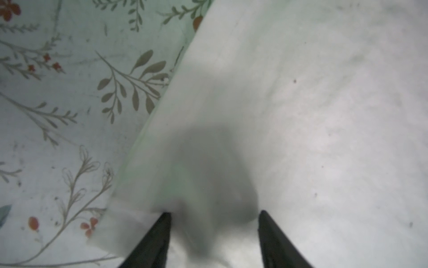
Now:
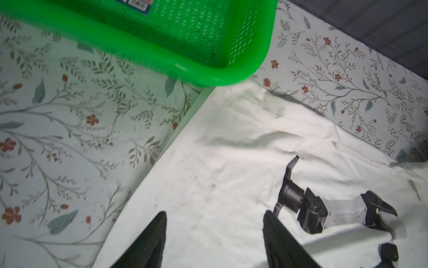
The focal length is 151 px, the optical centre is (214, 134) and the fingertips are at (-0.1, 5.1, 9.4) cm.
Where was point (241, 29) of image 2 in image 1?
out of view
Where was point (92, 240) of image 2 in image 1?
[47, 260]
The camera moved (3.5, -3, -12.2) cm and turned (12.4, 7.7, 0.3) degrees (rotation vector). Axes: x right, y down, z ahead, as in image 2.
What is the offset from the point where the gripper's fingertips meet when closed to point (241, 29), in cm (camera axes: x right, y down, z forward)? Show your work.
In image 1: out of view, so can't triangulate
Estimated depth: about 21.6 cm
Right of the camera: about 3.9 cm
Down from the camera: about -14.0 cm
From the fingertips = (right, down, depth) - fingertips = (3.9, -14.0, 21.6) - (-0.1, 5.1, 9.4) = (4.0, -19.1, 12.2) cm
Is that point where the fingertips would close? no
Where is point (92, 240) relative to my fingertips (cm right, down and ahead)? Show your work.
In image 1: (47, 260)
Lens distortion: small
With the camera's turn undone = (47, 260) rotated by (-12.4, -7.7, -0.3) degrees = (-71, 374)
Parallax in x = -71 - 92 = -163 px
Pixels from centre = -71 - 214 = -285 px
Depth = (focal length * move right - pixels from centre * move ahead) / parallax = (151 * 3.5 - (-285) * (-12.2)) / (-163) = (528.5 - 3477) / (-163) = -2948.5 / (-163) = 18.1 cm
Right of the camera: about -14.7 cm
Down from the camera: about 11.9 cm
From the fingertips = (right, down, depth) - fingertips = (-14.7, 11.9, 18.1) - (-0.1, 5.1, 9.4) = (-14.6, 6.8, 8.7) cm
Is that point where the fingertips would close? no
